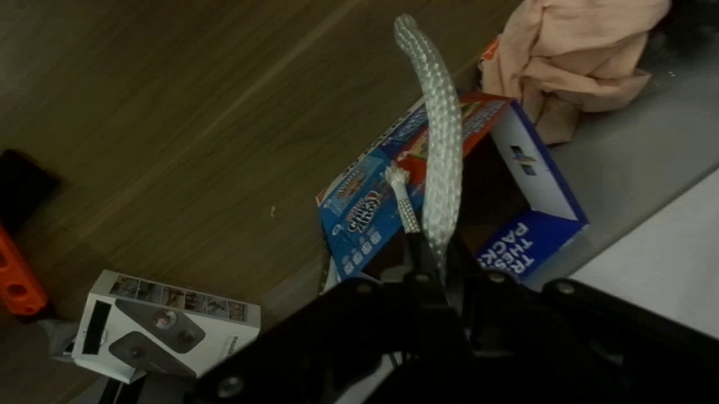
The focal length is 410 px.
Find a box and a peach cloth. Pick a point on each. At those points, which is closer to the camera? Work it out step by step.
Box: at (158, 327), depth: about 57.4 cm
Peach cloth: at (573, 41), depth: about 50.0 cm
Depths: 50.0 < 57.4
Closer: peach cloth
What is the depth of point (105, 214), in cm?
55.8
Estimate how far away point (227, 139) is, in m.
0.553
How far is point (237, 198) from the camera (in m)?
0.589
